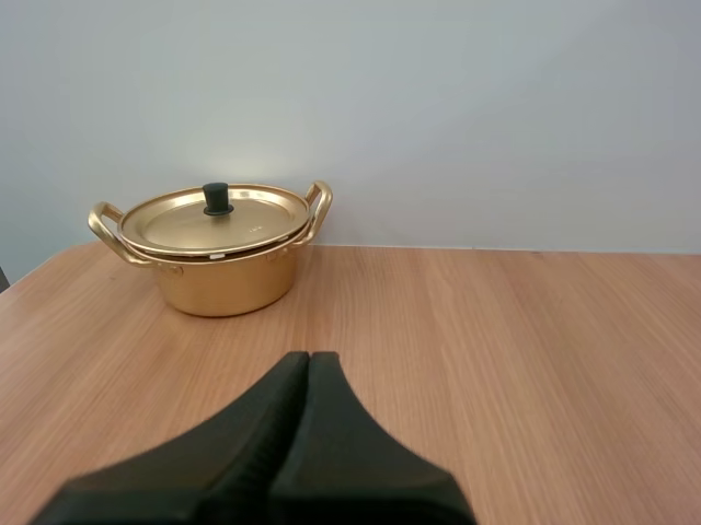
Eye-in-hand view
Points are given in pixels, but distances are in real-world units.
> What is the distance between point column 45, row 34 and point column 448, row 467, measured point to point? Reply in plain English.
51.2 centimeters or so.
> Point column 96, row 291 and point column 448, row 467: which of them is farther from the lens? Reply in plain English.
Point column 96, row 291, it's more distant.
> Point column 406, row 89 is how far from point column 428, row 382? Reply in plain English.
Looks like 28.2 centimeters.
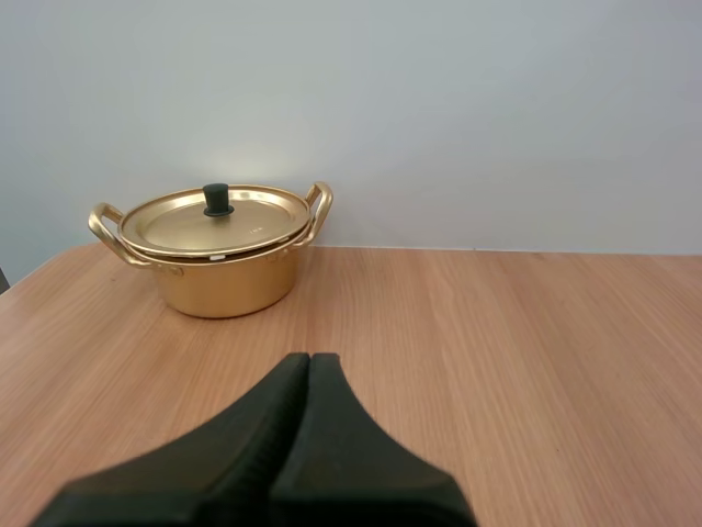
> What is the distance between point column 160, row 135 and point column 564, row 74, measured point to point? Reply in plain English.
41.6 centimeters or so.
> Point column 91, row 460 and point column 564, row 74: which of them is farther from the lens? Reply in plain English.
Point column 564, row 74, it's more distant.
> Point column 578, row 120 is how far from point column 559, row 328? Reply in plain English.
Looks like 21.9 centimeters.
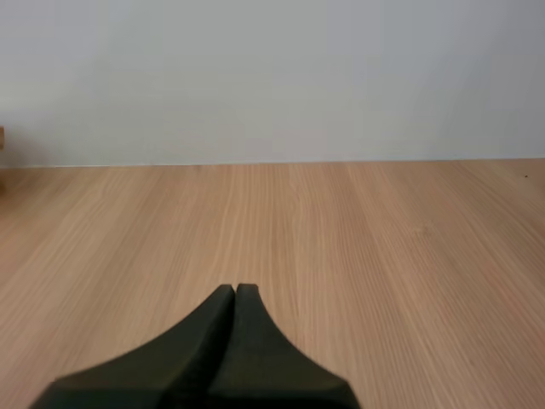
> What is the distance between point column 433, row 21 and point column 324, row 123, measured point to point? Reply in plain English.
17.5 centimeters or so.
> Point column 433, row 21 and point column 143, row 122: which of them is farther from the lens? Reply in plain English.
Point column 143, row 122, it's more distant.
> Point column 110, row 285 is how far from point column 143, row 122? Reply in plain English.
Looks like 24.9 centimeters.
